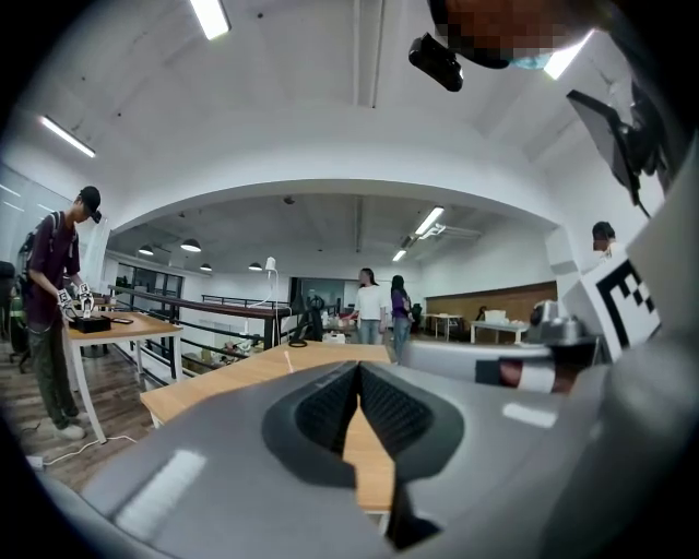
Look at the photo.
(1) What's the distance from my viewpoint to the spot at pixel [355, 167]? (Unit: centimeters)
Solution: The spot at pixel [355, 167] sits about 130.9 cm away.
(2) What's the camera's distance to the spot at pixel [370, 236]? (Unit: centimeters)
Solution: Estimated at 535.1 cm.
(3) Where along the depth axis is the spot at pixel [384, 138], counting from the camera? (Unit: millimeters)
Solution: Approximately 1378 mm.
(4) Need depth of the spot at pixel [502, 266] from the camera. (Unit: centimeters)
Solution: Looks like 273.4 cm.
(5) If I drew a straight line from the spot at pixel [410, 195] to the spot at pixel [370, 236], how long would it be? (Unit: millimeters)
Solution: My estimate is 3953 mm.
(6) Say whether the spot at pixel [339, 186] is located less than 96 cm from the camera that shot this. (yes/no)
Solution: no
